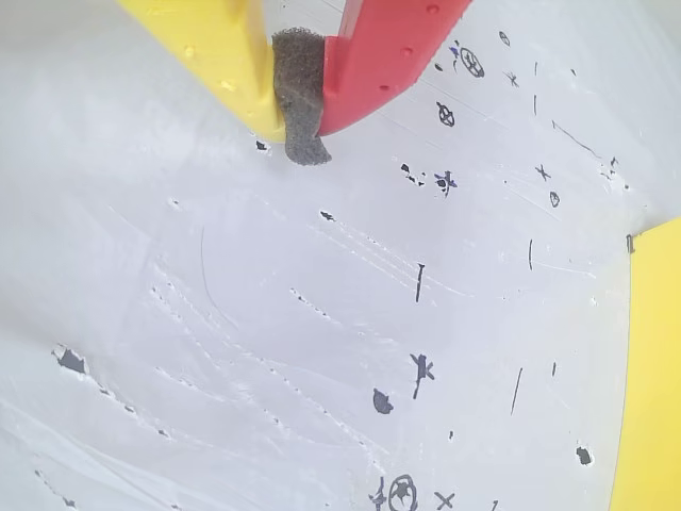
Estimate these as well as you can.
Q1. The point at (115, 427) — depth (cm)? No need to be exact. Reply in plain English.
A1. Seen from the camera, the point at (115, 427) lies at a depth of 8 cm.

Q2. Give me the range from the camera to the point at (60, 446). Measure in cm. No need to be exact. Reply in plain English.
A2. The point at (60, 446) is at a depth of 8 cm.

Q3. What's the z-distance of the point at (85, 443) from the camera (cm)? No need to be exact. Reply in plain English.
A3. The depth of the point at (85, 443) is 8 cm.

